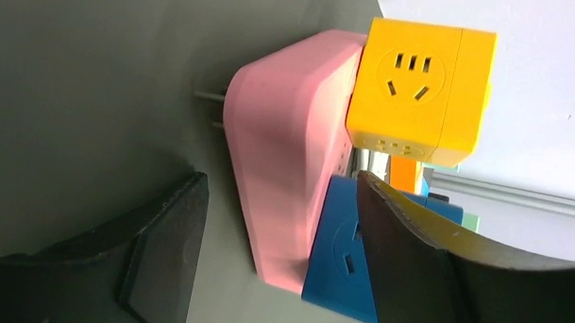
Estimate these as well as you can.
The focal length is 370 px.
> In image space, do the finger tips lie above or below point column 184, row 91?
Below.
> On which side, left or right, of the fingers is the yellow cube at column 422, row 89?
Right.
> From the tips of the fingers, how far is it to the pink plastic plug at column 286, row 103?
Approximately 42 mm.
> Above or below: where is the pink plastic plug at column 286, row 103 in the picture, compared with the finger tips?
Above.
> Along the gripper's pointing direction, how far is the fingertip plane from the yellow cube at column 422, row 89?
Approximately 37 mm.
